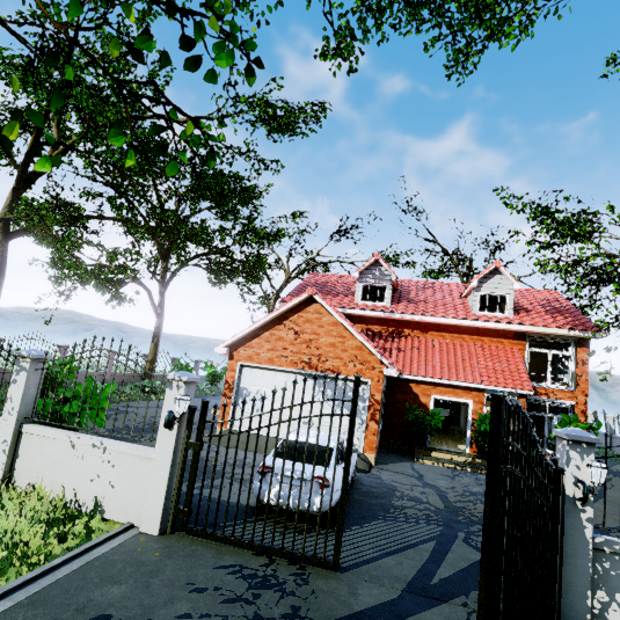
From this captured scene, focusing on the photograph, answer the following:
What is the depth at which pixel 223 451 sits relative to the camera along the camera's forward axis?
12.0m

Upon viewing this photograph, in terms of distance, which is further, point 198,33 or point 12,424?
point 12,424

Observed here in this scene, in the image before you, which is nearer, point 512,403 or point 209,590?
point 512,403

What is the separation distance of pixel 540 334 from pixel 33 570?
19524 mm

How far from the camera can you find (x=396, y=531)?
23.8 ft

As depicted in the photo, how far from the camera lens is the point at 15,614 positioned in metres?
3.98

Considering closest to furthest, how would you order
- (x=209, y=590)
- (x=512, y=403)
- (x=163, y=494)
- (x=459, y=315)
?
(x=512, y=403) → (x=209, y=590) → (x=163, y=494) → (x=459, y=315)

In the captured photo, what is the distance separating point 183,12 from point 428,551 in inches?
316

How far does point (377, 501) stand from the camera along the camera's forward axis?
29.3 feet

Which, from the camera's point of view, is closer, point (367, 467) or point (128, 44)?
point (128, 44)

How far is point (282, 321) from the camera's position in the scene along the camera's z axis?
47.2 feet

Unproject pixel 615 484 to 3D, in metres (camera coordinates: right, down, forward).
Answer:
(12.49, 7.16, 14.44)

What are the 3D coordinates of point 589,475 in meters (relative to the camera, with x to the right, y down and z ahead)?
(3.81, 2.27, 4.84)

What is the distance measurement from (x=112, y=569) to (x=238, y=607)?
1.83m

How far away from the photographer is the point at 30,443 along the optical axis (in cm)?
704

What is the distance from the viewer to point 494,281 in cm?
1847

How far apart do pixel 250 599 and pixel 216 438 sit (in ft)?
29.4

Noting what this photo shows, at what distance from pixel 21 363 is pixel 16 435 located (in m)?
1.33

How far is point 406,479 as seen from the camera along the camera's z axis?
1132 cm

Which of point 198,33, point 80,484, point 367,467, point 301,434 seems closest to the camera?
point 198,33

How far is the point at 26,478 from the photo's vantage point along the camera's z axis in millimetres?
6920

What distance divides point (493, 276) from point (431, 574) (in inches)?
626

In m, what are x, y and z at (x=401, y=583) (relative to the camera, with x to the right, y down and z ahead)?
(1.37, 4.08, 5.36)
